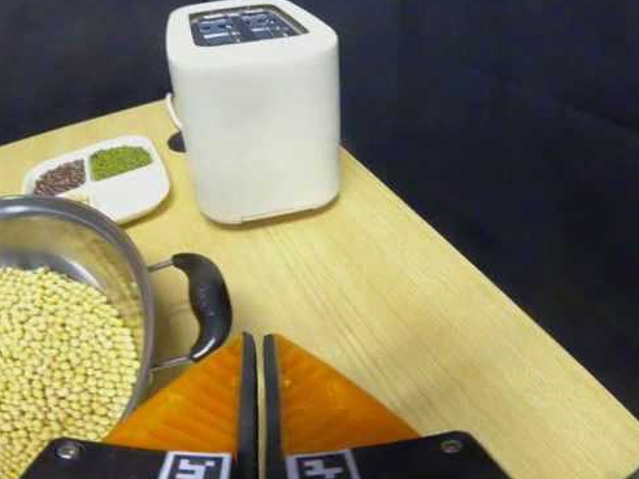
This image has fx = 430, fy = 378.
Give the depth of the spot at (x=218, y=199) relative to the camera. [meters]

approx. 0.309 meters

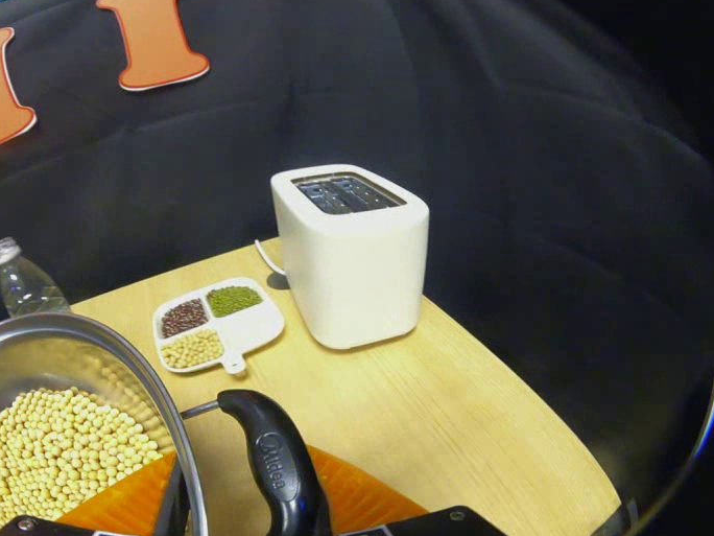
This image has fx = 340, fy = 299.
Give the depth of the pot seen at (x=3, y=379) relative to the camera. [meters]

approx. 0.122 meters

